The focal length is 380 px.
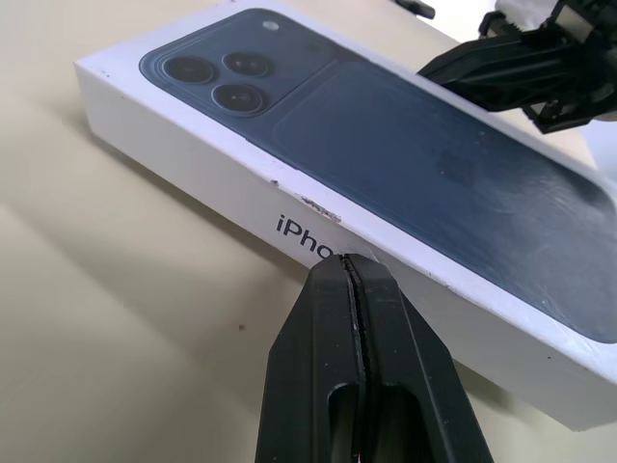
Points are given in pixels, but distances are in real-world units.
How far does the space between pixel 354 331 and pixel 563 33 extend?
0.548ft

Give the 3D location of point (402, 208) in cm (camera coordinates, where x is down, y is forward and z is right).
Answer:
(-0.7, 10.3, 2.6)

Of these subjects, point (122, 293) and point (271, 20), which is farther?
point (271, 20)

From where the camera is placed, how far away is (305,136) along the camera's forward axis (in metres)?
0.111

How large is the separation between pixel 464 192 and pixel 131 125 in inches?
4.07

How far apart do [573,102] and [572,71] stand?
0.018m

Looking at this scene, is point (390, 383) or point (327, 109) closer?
point (390, 383)

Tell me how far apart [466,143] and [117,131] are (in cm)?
12.1

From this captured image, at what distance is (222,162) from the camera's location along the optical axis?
0.334 feet

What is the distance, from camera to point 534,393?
0.102m

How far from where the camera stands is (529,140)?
157mm

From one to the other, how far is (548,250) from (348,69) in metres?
0.096

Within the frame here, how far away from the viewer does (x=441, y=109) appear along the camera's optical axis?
0.151 m

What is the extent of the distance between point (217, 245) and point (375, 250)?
5.9 centimetres

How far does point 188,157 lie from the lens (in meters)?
0.109

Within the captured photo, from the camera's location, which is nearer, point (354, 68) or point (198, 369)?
point (198, 369)

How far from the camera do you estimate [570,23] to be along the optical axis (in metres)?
0.152

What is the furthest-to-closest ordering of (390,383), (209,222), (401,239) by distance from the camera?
(209,222), (401,239), (390,383)

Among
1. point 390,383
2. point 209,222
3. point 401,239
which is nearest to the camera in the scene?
point 390,383

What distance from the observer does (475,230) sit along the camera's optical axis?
0.349ft

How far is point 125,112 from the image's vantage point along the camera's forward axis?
111 millimetres

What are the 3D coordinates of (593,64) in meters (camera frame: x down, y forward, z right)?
(-0.069, 0.152, 0.116)

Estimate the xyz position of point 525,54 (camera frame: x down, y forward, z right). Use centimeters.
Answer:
(-7.2, 15.2, 8.8)
